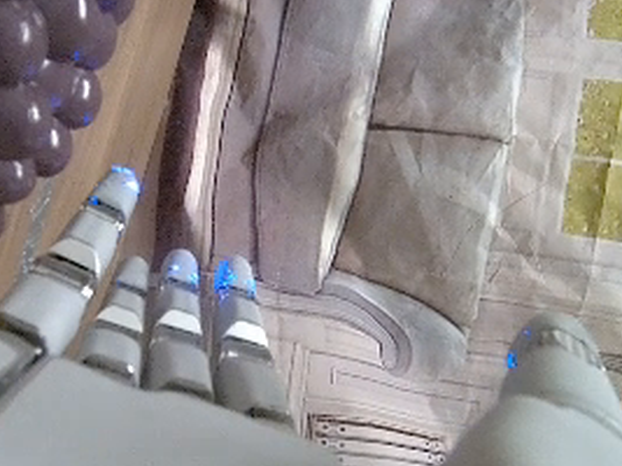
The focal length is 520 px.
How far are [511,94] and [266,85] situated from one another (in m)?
0.26

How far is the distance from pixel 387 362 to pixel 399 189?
0.17 m

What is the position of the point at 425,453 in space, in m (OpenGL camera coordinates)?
(0.117, -0.216, -0.557)

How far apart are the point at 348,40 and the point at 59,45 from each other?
0.53 metres

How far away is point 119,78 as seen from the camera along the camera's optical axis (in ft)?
1.17

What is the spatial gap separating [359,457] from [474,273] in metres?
0.22

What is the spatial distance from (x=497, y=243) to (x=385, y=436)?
0.22 meters

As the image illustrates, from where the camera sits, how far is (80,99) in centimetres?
14.8

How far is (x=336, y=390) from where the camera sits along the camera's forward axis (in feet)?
1.69

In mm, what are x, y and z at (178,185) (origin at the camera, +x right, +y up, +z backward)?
(-137, 44, -518)

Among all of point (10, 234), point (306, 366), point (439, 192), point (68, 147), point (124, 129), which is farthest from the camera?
point (439, 192)

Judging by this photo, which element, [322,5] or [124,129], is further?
[322,5]

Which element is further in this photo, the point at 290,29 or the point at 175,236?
the point at 290,29

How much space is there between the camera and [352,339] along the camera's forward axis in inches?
21.94

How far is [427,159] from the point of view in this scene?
58.4 cm

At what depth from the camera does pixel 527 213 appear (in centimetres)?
58.2

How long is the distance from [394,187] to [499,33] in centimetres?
19.3

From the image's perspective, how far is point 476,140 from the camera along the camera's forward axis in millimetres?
583

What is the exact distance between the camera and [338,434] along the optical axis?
0.50 m

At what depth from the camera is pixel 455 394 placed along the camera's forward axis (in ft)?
1.96

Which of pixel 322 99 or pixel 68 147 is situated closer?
pixel 68 147

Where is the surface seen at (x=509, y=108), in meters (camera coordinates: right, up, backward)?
(0.201, 0.118, -0.585)

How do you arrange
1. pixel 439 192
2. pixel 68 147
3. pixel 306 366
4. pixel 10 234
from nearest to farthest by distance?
pixel 68 147, pixel 10 234, pixel 306 366, pixel 439 192
